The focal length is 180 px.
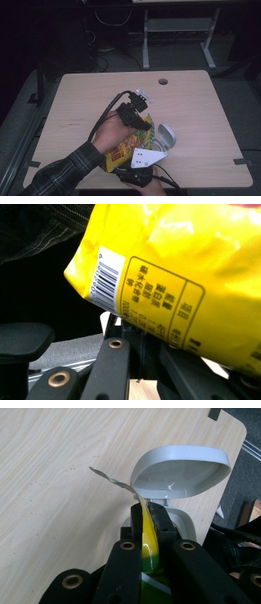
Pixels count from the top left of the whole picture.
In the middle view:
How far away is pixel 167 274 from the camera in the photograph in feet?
0.20

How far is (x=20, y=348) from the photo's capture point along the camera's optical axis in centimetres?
26.5

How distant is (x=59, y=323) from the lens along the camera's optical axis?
100.7cm

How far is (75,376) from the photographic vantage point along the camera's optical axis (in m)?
0.06

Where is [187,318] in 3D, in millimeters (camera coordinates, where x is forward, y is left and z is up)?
(62, -19, -6)

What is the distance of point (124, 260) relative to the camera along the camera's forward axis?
0.07 m

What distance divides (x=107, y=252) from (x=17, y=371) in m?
0.34

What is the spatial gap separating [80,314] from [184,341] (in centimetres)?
101.4

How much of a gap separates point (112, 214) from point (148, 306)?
3.7 cm

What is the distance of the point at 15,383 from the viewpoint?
0.32 m

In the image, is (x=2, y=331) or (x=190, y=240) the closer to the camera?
(x=190, y=240)

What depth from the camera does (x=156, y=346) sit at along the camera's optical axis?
0.08 m

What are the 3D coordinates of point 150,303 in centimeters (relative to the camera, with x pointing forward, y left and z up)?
(6.6, -0.7, 0.0)

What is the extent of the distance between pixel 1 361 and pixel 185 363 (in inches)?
12.05

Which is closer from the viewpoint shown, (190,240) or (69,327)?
(190,240)

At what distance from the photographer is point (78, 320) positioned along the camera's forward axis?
104.3 cm

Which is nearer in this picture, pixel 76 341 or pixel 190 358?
pixel 190 358
